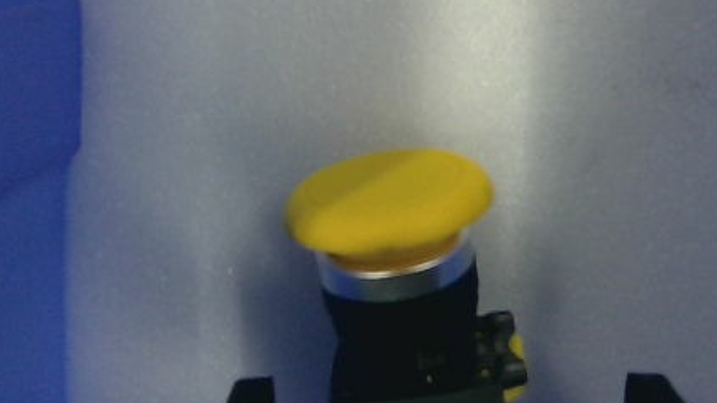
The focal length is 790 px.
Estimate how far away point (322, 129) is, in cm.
16.3
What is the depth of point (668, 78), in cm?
16.0
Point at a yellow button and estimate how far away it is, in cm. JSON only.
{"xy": [383, 205], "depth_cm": 14.4}
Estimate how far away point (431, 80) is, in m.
0.161
